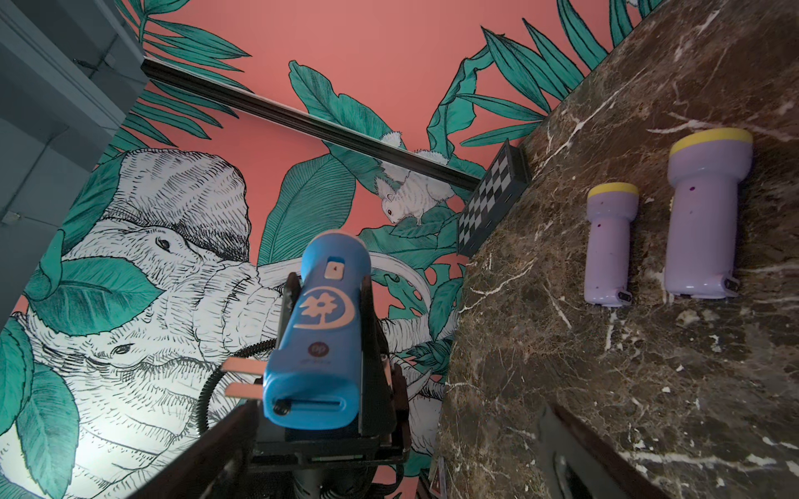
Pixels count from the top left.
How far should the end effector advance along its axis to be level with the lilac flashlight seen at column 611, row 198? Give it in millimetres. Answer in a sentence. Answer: In the pointing direction, the distance still to close between the jaws and the lilac flashlight seen at column 611, row 198 is 229 millimetres.
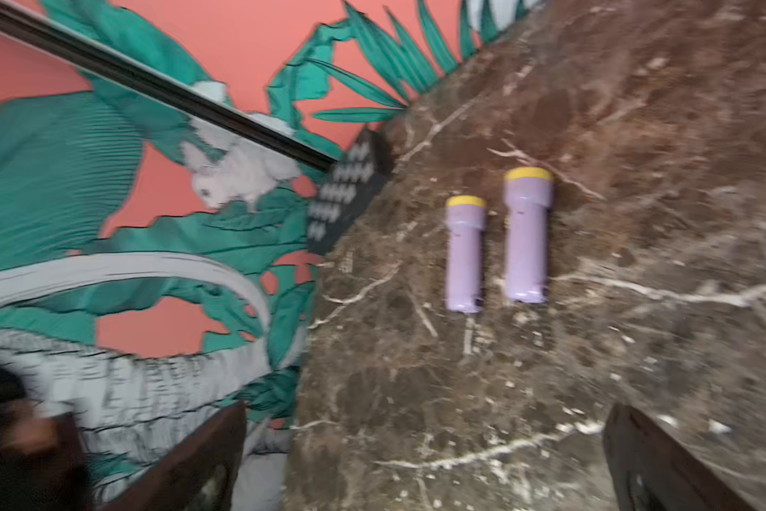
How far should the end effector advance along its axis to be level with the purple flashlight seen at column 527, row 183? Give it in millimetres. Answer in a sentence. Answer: In the pointing direction, the distance still to close between the jaws and the purple flashlight seen at column 527, row 183 is 267 millimetres.
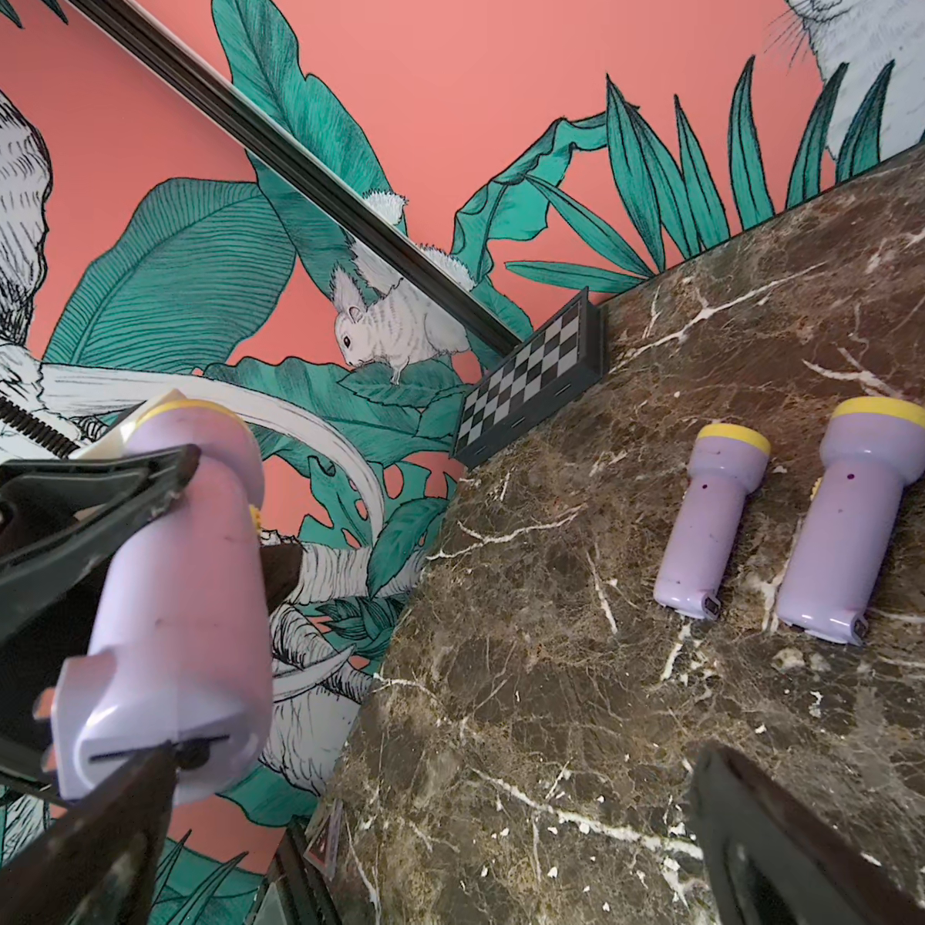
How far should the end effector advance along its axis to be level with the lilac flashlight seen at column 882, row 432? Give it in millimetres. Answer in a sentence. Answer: In the pointing direction, the distance still to close between the jaws and the lilac flashlight seen at column 882, row 432 is 190 millimetres.
